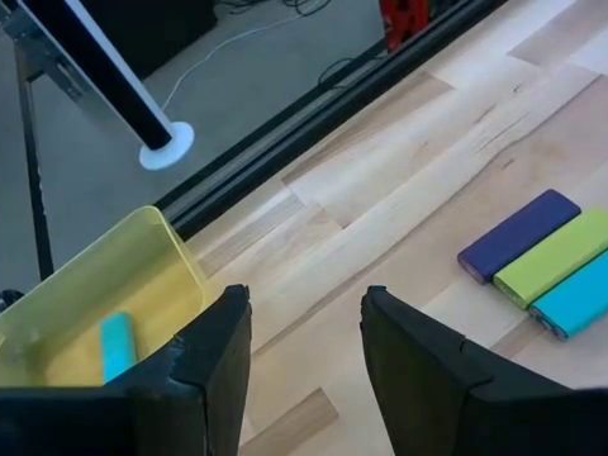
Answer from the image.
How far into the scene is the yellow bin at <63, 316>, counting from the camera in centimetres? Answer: The camera sees the yellow bin at <63, 316> at a depth of 34.0 centimetres.
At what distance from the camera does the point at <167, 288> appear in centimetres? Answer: The depth of the point at <167, 288> is 35.5 centimetres.
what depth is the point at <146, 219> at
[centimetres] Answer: Looking through the camera, the point at <146, 219> is about 32.6 centimetres away.
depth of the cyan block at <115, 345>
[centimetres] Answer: From the look of it, the cyan block at <115, 345> is 31.6 centimetres from the camera.
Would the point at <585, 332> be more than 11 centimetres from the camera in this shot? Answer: Yes
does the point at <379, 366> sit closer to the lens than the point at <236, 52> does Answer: Yes
